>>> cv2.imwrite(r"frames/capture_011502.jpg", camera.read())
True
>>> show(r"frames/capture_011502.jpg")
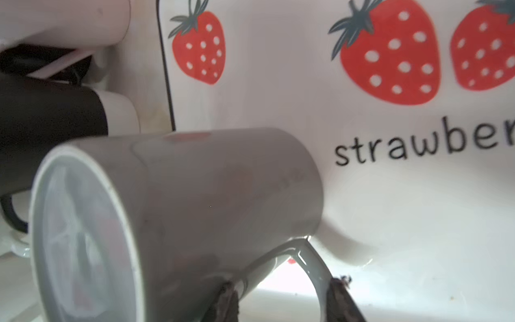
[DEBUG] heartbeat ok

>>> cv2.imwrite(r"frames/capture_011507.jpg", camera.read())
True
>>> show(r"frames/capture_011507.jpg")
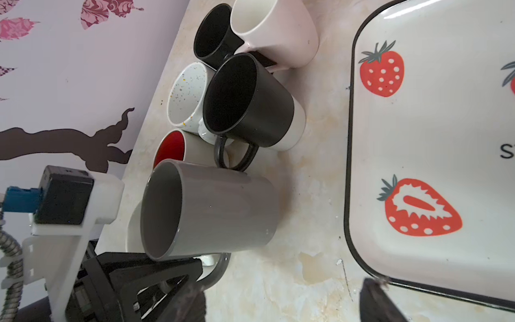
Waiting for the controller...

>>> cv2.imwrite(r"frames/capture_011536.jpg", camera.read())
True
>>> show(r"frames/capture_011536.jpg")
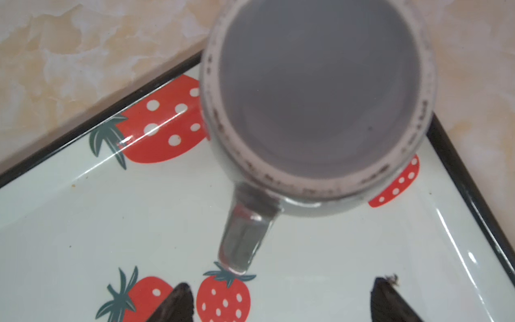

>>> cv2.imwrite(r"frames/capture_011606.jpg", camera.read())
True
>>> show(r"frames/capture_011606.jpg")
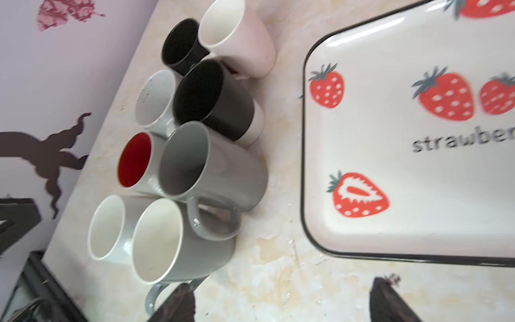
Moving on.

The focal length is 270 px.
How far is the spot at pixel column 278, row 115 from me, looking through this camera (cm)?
38.9 centimetres
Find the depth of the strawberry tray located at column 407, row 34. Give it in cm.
30.4 centimetres
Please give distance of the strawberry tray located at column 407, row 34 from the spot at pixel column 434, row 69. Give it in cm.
5.8 centimetres
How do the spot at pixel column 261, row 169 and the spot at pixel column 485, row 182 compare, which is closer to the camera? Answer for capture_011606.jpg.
the spot at pixel column 485, row 182
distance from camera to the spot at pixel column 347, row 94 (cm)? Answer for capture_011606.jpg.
33.0 centimetres
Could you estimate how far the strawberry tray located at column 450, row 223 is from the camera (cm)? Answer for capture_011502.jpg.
12.8 centimetres
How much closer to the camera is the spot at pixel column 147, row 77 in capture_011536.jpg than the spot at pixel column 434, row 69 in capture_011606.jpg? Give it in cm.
9.9 centimetres
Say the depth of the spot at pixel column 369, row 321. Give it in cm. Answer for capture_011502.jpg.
15.9 centimetres
